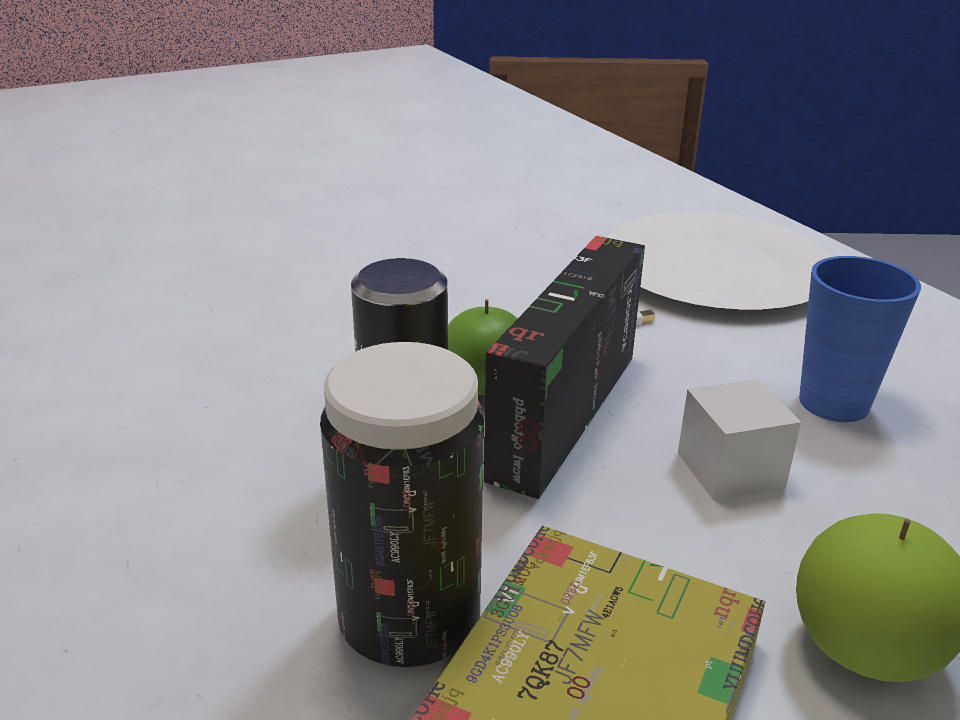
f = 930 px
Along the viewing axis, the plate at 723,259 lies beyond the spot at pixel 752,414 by 29.2 centimeters.
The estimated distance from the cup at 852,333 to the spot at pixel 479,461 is 30.4 centimeters.
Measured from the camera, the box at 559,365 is 53.1 centimeters away.
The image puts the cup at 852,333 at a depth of 59.1 centimeters.
